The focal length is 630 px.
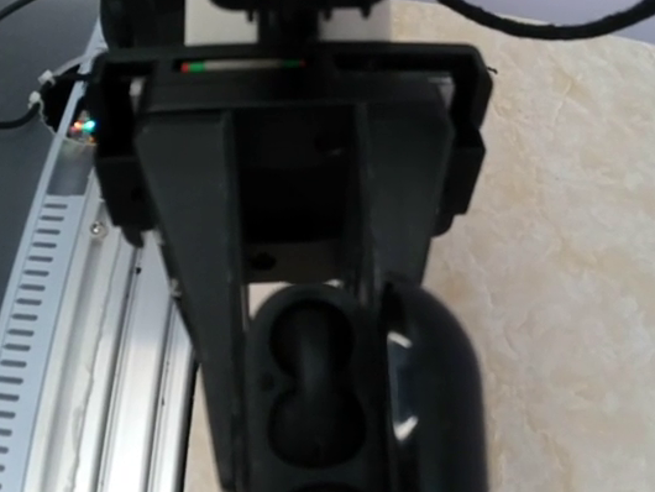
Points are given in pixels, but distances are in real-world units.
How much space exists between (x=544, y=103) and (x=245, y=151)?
0.468 meters

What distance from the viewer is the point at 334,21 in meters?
0.154

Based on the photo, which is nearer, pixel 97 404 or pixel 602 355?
pixel 97 404

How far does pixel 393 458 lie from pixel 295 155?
0.242 feet

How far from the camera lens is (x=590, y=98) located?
557mm

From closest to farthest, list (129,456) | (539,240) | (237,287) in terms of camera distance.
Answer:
(237,287) → (129,456) → (539,240)

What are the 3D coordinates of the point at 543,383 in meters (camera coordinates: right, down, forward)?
(0.144, 0.091, 0.401)

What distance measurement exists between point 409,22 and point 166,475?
0.451m

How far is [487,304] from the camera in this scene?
0.428m

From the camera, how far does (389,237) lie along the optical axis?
0.122 m

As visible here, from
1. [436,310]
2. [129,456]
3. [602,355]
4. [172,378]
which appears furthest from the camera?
[602,355]

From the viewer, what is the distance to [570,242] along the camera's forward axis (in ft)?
1.526

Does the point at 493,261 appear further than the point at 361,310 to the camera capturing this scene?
Yes

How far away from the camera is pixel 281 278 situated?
0.586 ft

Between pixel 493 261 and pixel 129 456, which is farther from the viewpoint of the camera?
pixel 493 261

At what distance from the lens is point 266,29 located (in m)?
0.149

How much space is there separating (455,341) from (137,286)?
34.9cm

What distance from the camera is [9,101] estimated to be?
0.473 metres

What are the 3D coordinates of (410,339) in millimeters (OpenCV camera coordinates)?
(12, 13, 88)

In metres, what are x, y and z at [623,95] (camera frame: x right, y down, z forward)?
(0.284, -0.145, 0.567)

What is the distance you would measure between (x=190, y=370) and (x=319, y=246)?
23.5 centimetres

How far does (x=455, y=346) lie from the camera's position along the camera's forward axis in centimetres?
8.6

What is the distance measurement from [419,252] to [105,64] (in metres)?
0.086
